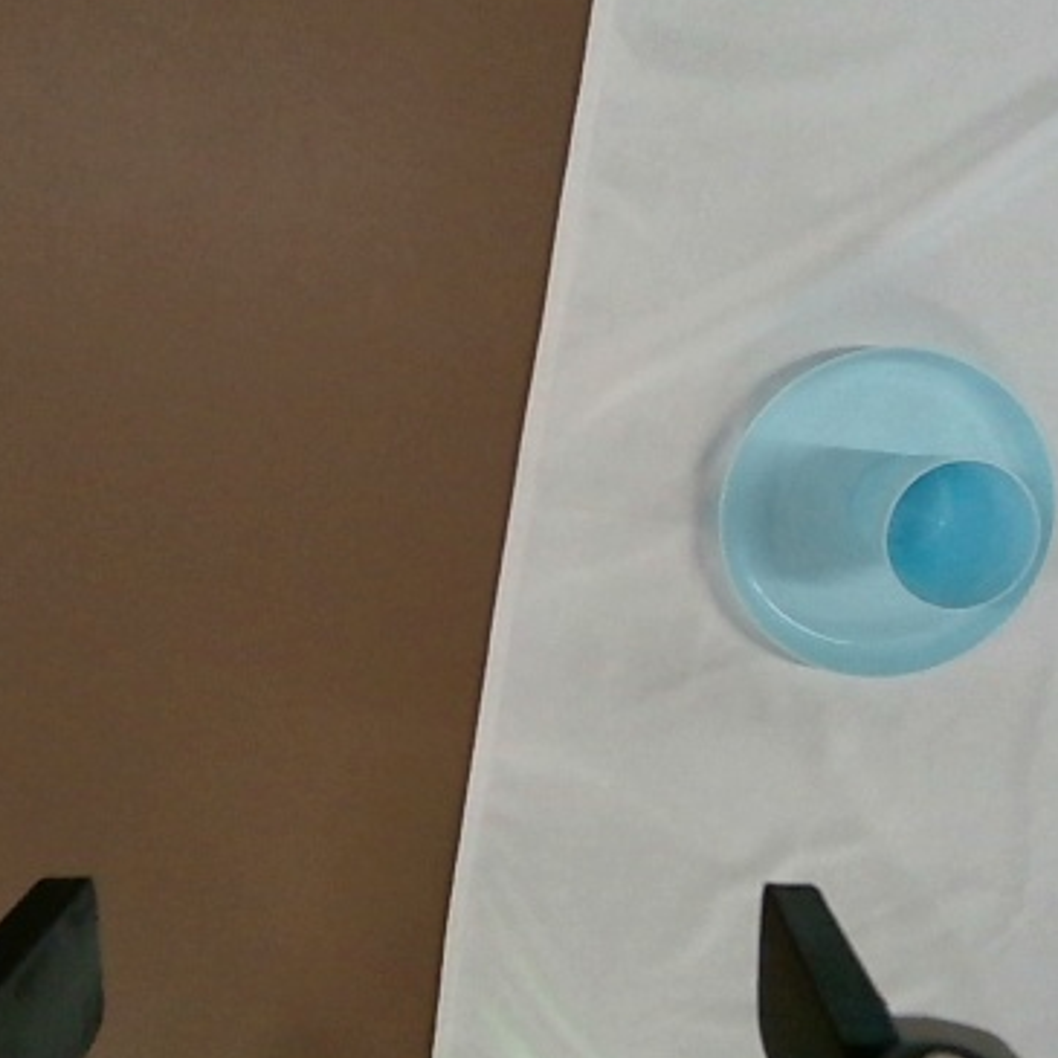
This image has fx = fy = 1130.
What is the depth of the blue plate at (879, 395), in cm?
64.2
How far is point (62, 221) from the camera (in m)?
0.60
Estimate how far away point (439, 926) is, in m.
0.69
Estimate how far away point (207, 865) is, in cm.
67.8
